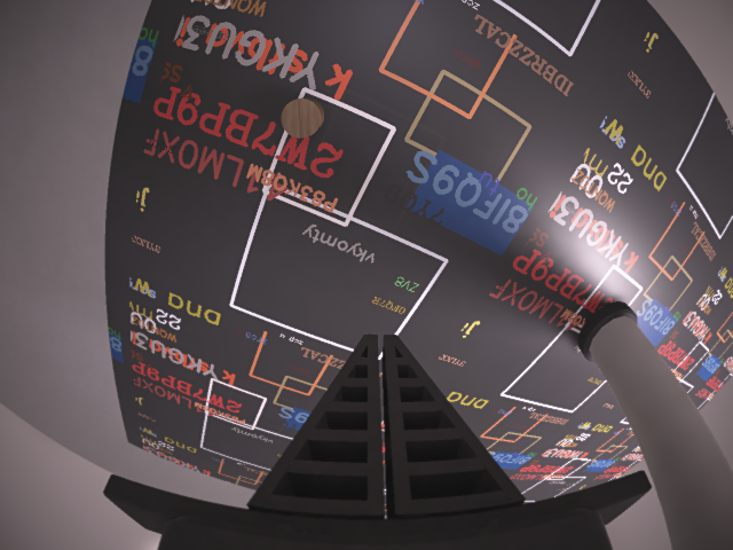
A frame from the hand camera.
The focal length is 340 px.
Question: In this picture, how far from the camera is the point at <197, 171>?
A) 10.5 inches
B) 7.4 inches
Answer: A

Question: Which object has the greater depth, the point at <337, 31> or the point at <125, 156>?
A) the point at <337, 31>
B) the point at <125, 156>
Answer: B

Question: Judging from the image, how far is the cylinder at <302, 117> from the point at <344, 548>?
A) 4.7 inches
B) 9.8 inches
Answer: B

Question: The cylinder at <302, 117> — depth?
A) 2.1 inches
B) 9.0 inches
C) 4.3 inches
D) 18.9 inches
Answer: B

Question: Distance of the point at <344, 548> from camera < 0.71 inches?
A) Yes
B) No
Answer: B

Question: Tell me if the point at <249, 128> is nearer to the camera than 5 inches.
A) Yes
B) No
Answer: B

Question: Which of the two, the point at <159, 0> or the point at <93, 344>, is further from the camera?
A) the point at <159, 0>
B) the point at <93, 344>
Answer: B

Question: Determine the distance from the point at <93, 344> to the point at <337, 31>.
A) 31.1 inches
B) 150.8 inches
C) 89.1 inches
D) 52.6 inches
Answer: C

